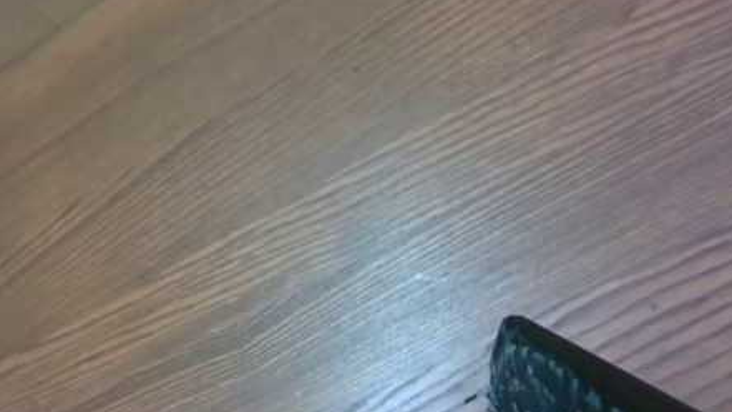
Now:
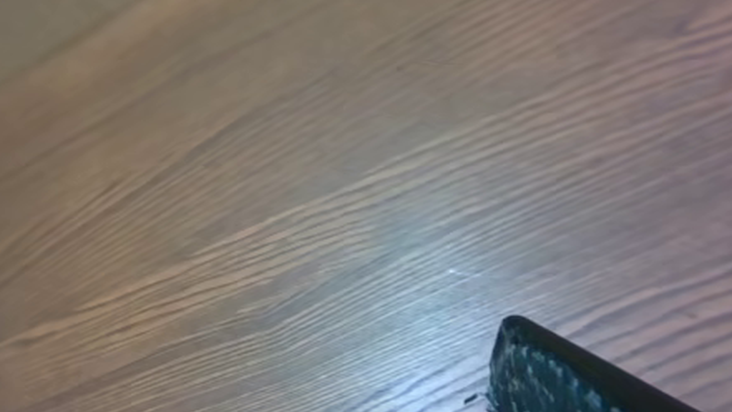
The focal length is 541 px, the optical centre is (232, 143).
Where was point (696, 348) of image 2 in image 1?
[659, 338]
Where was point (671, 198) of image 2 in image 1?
[627, 188]
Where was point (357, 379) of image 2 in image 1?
[331, 394]
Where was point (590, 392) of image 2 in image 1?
on the gripper
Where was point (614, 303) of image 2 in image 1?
[579, 298]
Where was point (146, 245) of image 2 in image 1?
[109, 268]
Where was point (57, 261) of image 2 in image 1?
[18, 291]
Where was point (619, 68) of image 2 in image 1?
[571, 59]
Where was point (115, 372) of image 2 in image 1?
[85, 404]
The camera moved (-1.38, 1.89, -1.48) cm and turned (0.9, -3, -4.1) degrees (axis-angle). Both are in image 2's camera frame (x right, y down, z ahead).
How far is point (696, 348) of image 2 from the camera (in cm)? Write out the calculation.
In image 1: (659, 338)
Lens distortion: small
Without the rotation = (659, 338) rotated by (-0.9, 3, 4.1) degrees = (694, 389)
Parallax in y = 389 - 348 = 41 px
Pixels from centre = 389 - 143 = 246 px
Depth = (focal length * move down - pixels from centre * move ahead) / parallax = (541 * 1.89 - 246 * (-1.48)) / 41 = (1022.49 - (-364.08)) / 41 = 1386.57 / 41 = 33.8 cm
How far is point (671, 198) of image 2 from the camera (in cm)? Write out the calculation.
In image 1: (627, 188)
Lens distortion: small
Without the rotation = (627, 188) rotated by (-0.9, 3, 4.1) degrees = (668, 229)
Parallax in y = 229 - 198 = 31 px
Pixels from centre = 229 - 143 = 86 px
Depth = (focal length * move down - pixels from centre * move ahead) / parallax = (541 * 1.89 - 86 * (-1.48)) / 31 = (1022.49 - (-127.28)) / 31 = 1149.77 / 31 = 37.1 cm
